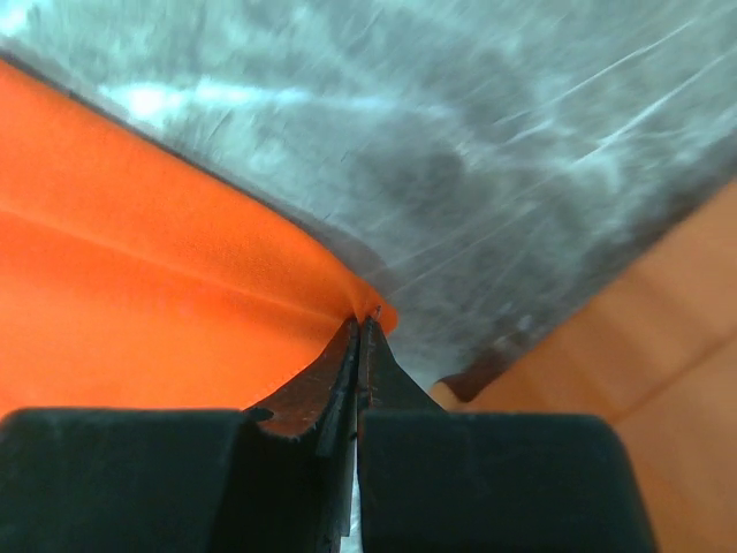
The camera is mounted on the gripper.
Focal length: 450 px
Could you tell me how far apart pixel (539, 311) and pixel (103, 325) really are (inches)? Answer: 6.3 in.
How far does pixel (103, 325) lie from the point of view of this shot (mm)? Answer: 137 mm.
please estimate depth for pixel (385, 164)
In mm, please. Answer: 131 mm.
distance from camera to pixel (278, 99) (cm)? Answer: 11.3 cm.
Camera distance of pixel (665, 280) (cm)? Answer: 13.6 cm.
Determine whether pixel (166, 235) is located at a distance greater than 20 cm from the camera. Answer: No.
